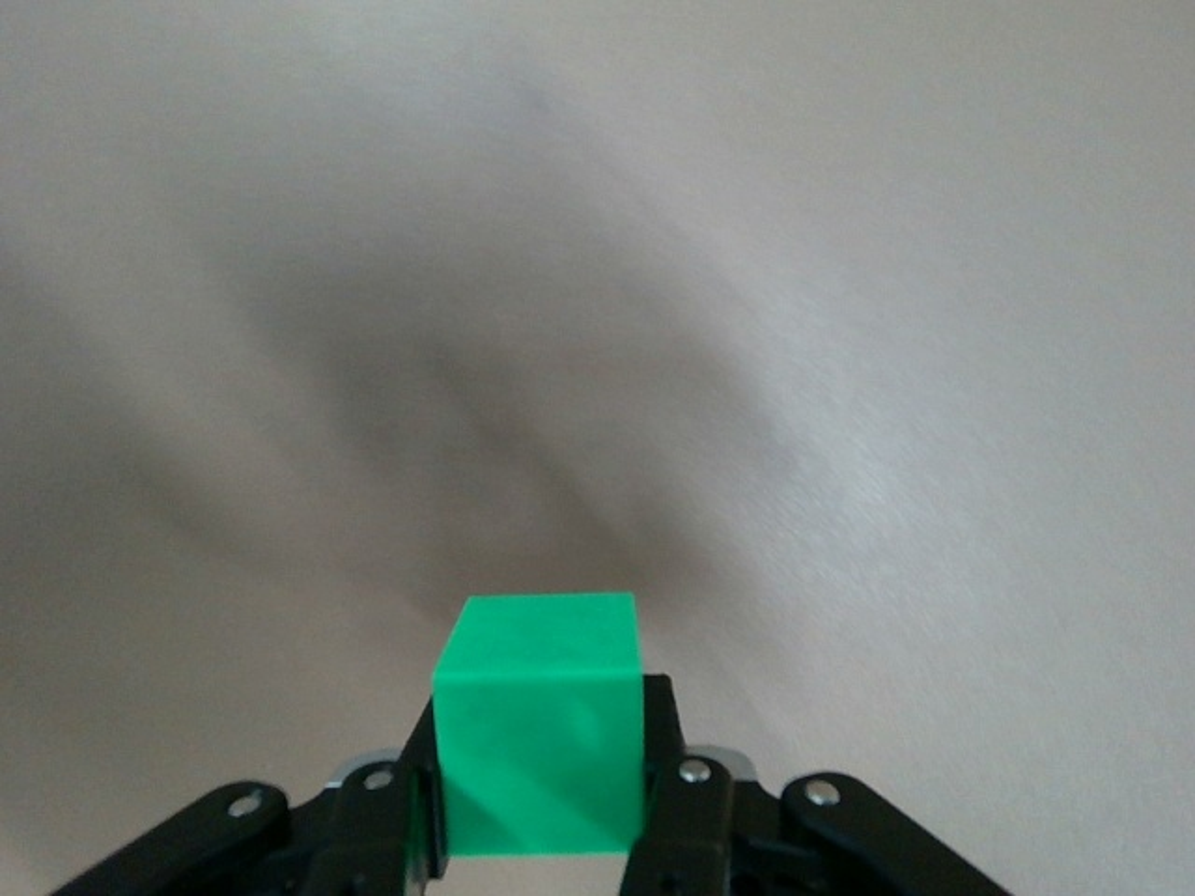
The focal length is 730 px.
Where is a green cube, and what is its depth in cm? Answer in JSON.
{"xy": [536, 682], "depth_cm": 11.7}
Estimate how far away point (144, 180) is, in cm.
19.7
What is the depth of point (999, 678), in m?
0.19
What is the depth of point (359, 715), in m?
0.21
